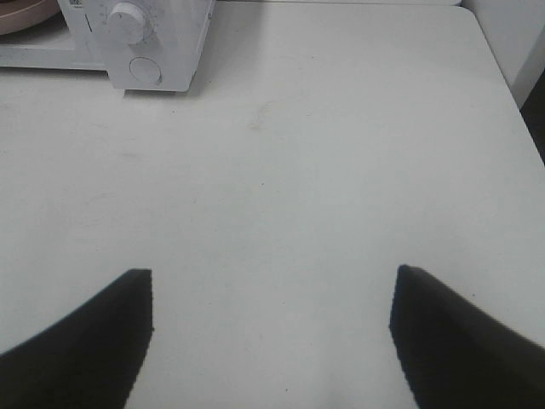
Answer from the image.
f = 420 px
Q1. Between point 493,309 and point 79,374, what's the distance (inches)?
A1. 14.3 in.

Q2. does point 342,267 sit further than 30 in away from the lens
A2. Nope.

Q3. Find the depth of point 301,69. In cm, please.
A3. 56.3 cm.

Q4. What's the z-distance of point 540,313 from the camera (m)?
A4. 0.356 m.

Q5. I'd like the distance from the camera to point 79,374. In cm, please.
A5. 7.6 cm.

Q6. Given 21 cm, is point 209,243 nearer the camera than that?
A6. Nope.

